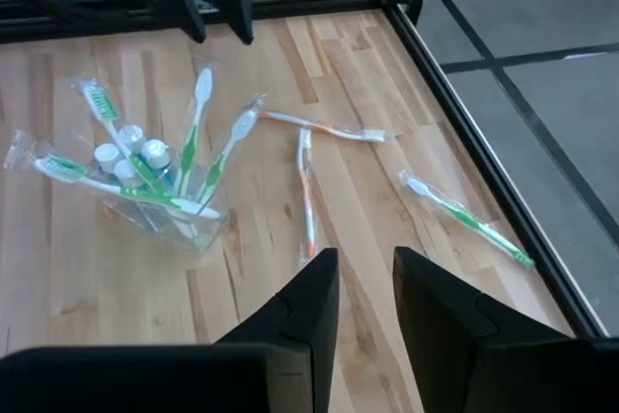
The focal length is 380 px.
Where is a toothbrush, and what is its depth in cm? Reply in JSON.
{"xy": [424, 189], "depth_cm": 49.0}
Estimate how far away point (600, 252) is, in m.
1.493
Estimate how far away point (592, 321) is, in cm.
42.3
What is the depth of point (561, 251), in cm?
146.6
